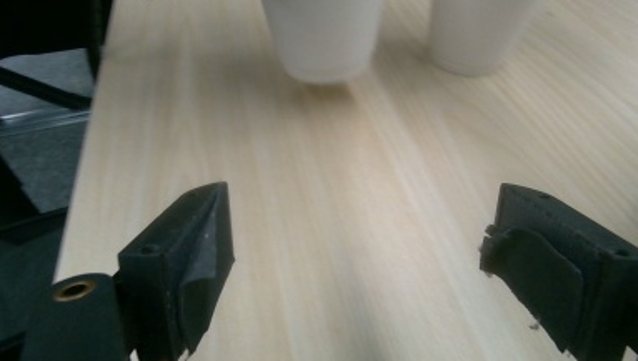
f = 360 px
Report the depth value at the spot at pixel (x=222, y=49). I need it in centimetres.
~30.0 centimetres
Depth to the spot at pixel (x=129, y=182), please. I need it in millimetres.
~219 millimetres
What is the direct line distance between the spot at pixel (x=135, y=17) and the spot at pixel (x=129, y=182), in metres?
~0.198 metres
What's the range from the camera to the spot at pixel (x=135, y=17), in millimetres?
~334 millimetres
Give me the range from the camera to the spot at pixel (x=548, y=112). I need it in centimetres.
~24.1 centimetres
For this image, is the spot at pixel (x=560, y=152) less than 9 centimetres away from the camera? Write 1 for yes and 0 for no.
0
